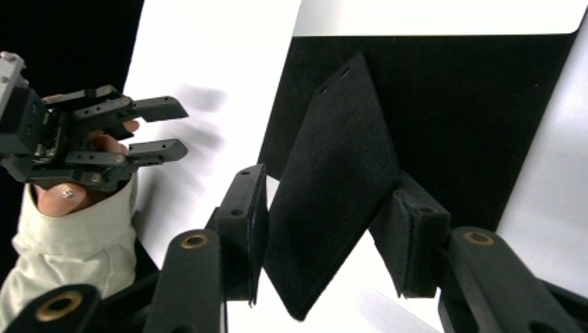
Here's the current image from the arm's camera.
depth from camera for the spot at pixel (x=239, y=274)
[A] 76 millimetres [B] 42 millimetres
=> A
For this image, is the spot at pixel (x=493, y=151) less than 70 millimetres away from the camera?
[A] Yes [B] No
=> B
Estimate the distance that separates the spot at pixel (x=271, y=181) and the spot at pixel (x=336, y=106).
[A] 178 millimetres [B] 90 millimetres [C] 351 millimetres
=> B
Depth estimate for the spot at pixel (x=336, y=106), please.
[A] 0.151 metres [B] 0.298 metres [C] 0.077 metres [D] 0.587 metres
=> A
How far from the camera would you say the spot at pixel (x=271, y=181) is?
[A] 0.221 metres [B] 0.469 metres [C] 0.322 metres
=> A
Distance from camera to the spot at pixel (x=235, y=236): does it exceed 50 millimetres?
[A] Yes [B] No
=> A
